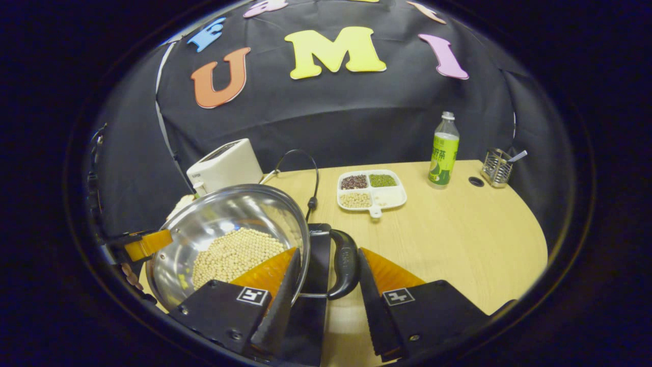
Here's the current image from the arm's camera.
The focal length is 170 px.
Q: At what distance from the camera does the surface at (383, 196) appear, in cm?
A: Approximately 36.0 centimetres.
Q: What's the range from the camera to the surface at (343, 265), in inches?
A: Somewhere near 4.6 inches.
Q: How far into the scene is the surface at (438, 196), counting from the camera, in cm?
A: 33.8 centimetres or so.
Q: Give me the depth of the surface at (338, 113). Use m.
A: 0.540 metres from the camera.
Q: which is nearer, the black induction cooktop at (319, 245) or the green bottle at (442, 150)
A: Should be the black induction cooktop.
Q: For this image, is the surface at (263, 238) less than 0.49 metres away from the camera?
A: Yes
